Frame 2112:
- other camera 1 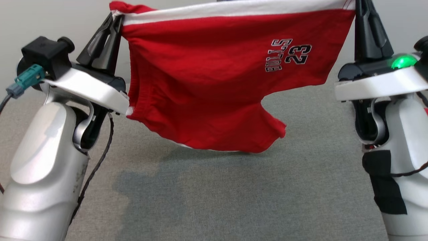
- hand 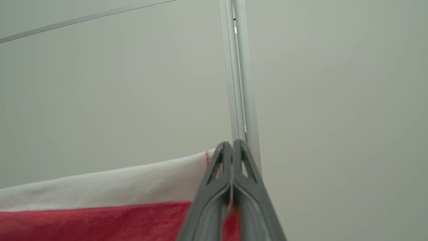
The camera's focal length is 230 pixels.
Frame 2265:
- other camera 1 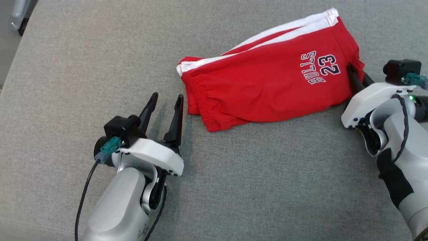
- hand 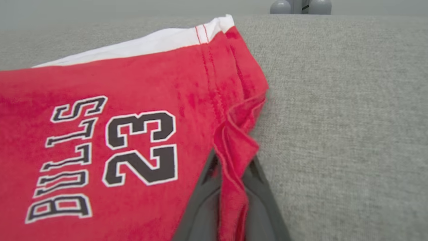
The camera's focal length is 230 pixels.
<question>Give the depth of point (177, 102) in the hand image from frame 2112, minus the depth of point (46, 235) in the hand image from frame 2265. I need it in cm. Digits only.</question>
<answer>61.1</answer>
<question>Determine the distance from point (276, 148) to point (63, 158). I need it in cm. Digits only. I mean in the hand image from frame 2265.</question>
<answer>9.7</answer>
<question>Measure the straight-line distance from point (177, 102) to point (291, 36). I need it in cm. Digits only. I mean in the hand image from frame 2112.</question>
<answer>36.7</answer>
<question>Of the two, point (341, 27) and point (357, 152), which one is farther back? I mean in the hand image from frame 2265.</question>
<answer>point (341, 27)</answer>
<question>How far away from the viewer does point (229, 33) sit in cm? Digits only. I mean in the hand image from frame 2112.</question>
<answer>66.6</answer>
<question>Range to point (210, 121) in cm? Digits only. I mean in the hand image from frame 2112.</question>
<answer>66.7</answer>
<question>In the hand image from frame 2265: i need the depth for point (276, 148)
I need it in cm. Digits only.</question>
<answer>10.2</answer>
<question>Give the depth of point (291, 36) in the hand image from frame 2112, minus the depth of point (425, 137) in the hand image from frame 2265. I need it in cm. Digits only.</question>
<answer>53.5</answer>
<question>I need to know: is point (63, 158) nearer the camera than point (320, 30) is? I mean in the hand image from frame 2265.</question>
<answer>Yes</answer>
